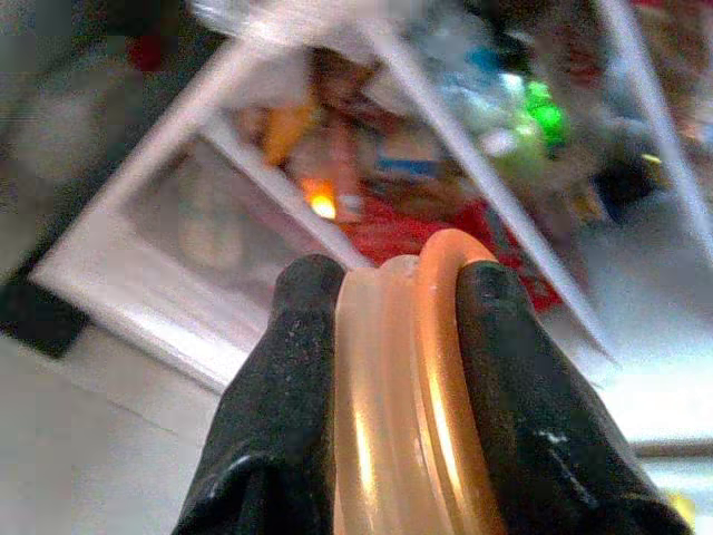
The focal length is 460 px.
Camera-to-surface at (389,241) range? Report lengths in m. Reply in plain English. -> From the viewpoint of this photo, the surface at (389,241) is 0.581 m away.
Find the distance between the surface at (184,281) and the camera. Report lengths in m. Reply in plain English. -> From the viewpoint of this photo, the surface at (184,281) is 0.704 m away.
What's the distance from my viewpoint to the surface at (272,398)? Report lengths in m. Reply in plain English. -> Seen from the camera, the surface at (272,398) lies at a depth of 0.060 m.
what is distance between the surface at (25,269) and the surface at (394,29)
Report lengths in m. Reply in plain English. -> The estimated distance from the surface at (394,29) to the surface at (25,269) is 0.555 m.
